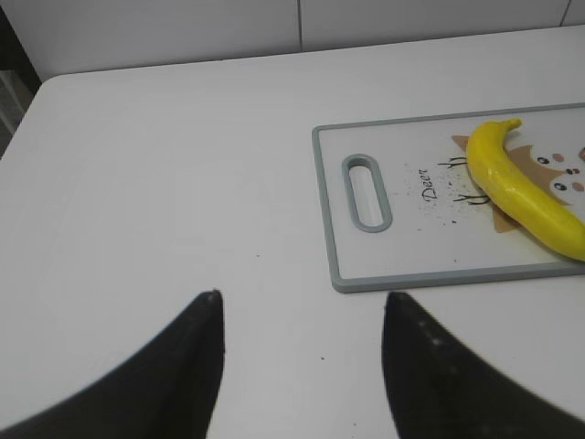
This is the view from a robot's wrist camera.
Question: Give the 3D distance separating the board located at (366, 278) and the surface at (235, 58). (in cm) Just the number.
Answer: 43.6

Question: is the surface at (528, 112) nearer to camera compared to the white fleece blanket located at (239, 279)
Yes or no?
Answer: Not visible.

Question: How far back from the lens is the surface at (282, 219), in cm? Just the number.
Answer: 45.8

